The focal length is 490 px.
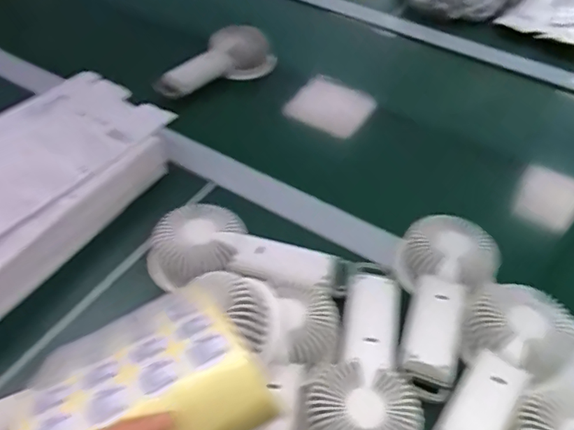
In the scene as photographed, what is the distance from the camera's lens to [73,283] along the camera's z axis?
1.488 feet

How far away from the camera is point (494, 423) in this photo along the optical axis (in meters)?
0.36

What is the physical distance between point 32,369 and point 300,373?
0.700ft

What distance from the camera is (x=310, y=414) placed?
0.35 metres

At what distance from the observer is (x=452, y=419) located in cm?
36.1

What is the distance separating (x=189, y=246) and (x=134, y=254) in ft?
0.23

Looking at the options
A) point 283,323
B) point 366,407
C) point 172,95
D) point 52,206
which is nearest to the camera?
point 366,407

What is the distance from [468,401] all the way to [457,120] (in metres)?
1.24

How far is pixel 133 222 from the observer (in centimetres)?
49.7

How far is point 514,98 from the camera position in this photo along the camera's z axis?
1.39 meters

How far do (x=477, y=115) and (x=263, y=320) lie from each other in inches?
51.12

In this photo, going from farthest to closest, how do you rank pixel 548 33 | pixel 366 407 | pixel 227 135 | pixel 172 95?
pixel 227 135
pixel 548 33
pixel 172 95
pixel 366 407

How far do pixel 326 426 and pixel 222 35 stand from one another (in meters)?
0.52

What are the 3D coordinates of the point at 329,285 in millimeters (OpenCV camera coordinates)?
(38, 62, 436)

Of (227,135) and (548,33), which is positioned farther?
(227,135)

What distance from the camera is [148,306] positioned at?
0.39m

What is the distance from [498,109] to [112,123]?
48.31 inches

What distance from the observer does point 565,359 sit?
396 millimetres

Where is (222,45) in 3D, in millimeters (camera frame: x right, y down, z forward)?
(-88, -233, 675)

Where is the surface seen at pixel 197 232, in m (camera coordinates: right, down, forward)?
(-0.082, 0.016, 0.449)

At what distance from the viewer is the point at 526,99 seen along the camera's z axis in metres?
1.40

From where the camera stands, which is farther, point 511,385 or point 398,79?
point 398,79

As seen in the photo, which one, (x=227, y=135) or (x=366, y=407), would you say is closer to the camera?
(x=366, y=407)
